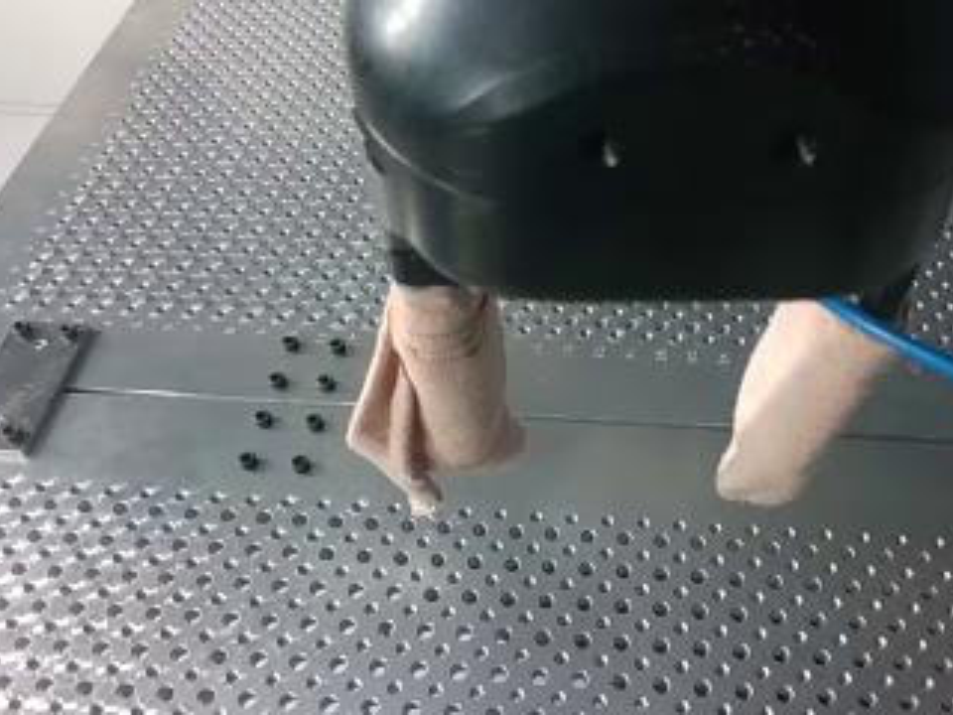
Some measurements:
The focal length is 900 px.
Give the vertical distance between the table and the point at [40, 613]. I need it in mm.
0

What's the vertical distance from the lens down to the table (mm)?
440

